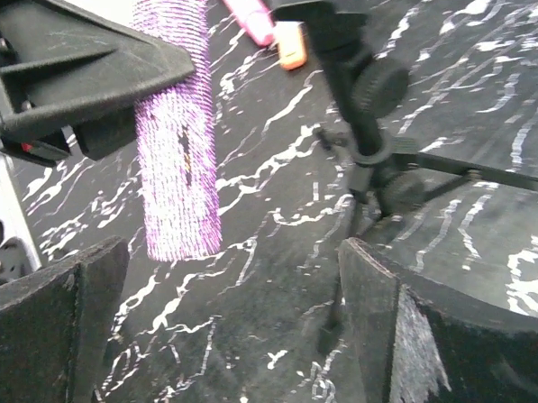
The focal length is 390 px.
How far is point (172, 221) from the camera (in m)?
0.185
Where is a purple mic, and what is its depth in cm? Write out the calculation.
Position in the image: (176, 114)
Endpoints: (137, 121), (212, 116)
Span in the image = √((212 − 137)² + (121 − 116)²) = 75 px
Physical span ≈ 3.6 cm
Distance from the camera = focal length × physical span / span in the image = 390 × 3.6 / 75 = 18.7 cm
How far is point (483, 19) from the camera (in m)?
0.316
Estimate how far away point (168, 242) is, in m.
0.186
